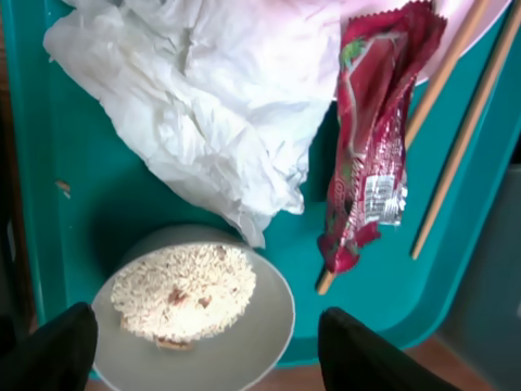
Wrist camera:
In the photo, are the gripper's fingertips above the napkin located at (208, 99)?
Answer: no
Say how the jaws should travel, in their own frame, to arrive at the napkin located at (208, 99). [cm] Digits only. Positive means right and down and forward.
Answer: [0.0, -3.8, 10.8]
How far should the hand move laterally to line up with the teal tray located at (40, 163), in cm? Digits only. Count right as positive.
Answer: -9.1
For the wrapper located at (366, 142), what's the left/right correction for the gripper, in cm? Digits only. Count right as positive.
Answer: 7.8
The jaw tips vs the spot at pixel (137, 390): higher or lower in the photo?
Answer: higher
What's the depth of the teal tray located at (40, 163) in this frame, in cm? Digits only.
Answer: 19.0
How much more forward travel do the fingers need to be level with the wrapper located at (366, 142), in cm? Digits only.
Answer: 9.6
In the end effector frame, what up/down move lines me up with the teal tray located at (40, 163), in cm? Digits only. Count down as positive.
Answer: -0.5
